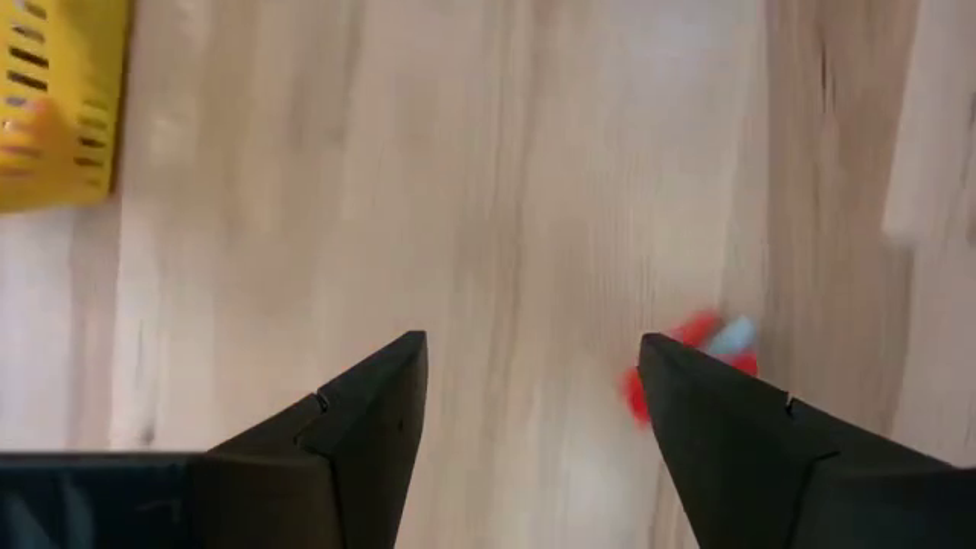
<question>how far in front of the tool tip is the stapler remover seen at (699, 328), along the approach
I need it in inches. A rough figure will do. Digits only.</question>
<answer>2</answer>
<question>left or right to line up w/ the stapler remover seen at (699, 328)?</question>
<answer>right</answer>
